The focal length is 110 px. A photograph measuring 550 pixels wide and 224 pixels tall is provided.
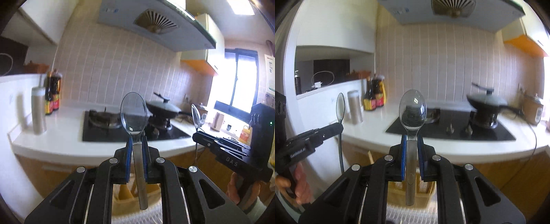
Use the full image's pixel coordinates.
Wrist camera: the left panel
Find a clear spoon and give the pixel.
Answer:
(133,114)

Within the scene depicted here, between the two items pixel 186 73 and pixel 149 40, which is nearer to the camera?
pixel 149 40

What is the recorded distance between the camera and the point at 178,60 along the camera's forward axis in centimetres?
102.7

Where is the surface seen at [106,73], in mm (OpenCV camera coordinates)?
(-258, -336, 796)

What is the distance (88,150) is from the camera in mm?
349

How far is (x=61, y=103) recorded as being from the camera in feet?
2.28

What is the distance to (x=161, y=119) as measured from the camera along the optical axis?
0.80 metres

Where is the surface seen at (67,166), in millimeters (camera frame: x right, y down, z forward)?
(-271, 202, 308)

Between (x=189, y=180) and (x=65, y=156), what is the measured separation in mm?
382

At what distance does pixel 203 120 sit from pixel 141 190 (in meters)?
1.24

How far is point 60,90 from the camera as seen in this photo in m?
0.68

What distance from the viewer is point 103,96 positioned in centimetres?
85.4

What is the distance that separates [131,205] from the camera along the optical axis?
19.9cm

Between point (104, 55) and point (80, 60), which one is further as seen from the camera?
point (104, 55)

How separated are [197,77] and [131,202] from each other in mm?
1540

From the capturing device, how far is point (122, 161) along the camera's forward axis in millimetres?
81

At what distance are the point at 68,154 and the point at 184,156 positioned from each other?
668 millimetres

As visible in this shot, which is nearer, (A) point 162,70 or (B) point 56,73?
(B) point 56,73
